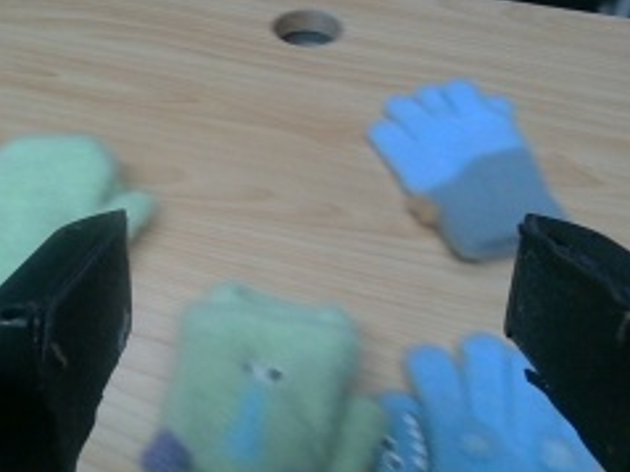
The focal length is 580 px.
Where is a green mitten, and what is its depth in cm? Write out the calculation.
Position in the image: (262, 449)
Edge pixels: (167, 404), (368, 467)
Span in pixels = sqrt((368 - 167)**2 + (467 - 404)**2) = 211 px
Physical span ~ 7.3 cm
Depth = focal length * physical span / span in pixels = 580 * 7.3 / 211 = 20.1 cm
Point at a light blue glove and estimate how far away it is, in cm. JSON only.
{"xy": [446, 141], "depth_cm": 31.0}
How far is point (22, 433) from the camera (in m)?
0.07
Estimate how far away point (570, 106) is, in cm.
34.5
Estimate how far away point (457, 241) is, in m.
0.26
